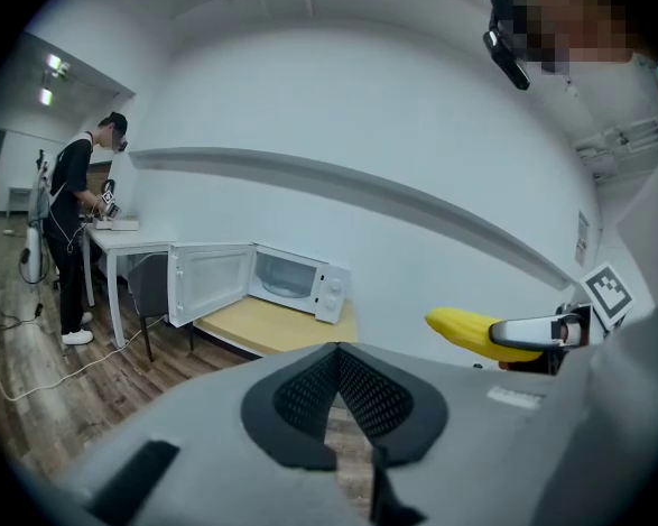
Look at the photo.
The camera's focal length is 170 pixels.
Input: How far is pixel x=196, y=282 from me, looking through this camera in meters? Number only.
Output: 0.454
Input: Does the camera see pixel x=400, y=329 from a shorter distance than pixel x=369, y=371?
Output: no
Input: Give me the difference in range between pixel x=179, y=240 and pixel x=425, y=190, the first being farther. (Unit: meters) Number only.
Output: 0.303
Input: depth of pixel x=298, y=275
(Unit: meters) Number only.
Output: 0.982
